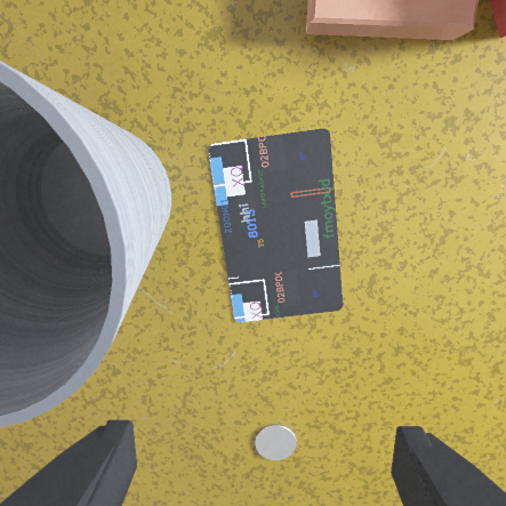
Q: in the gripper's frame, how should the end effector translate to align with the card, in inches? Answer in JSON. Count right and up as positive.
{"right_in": 0.3, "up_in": 1.5}
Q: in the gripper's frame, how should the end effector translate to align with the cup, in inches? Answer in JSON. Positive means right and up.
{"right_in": -4.0, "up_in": 1.6}
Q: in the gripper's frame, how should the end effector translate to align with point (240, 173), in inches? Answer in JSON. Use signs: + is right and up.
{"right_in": -0.5, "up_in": 2.4}
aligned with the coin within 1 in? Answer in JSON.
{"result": false}
